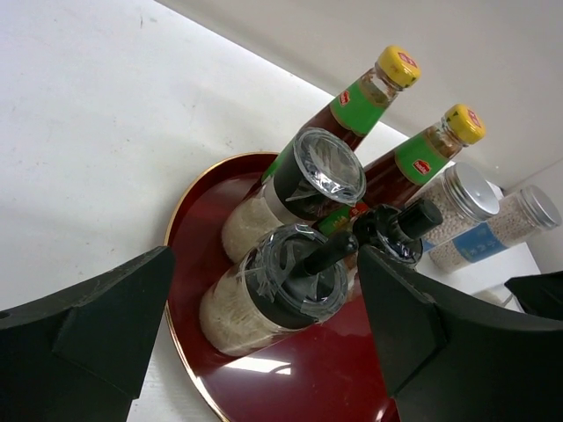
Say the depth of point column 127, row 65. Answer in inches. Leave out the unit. 14.6
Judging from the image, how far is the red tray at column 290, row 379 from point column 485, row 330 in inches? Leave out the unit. 10.1
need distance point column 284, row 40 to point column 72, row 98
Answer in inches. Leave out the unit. 13.8
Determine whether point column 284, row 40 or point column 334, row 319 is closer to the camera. point column 334, row 319
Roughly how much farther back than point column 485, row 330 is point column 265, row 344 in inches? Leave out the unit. 7.0
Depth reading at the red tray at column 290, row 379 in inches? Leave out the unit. 11.2
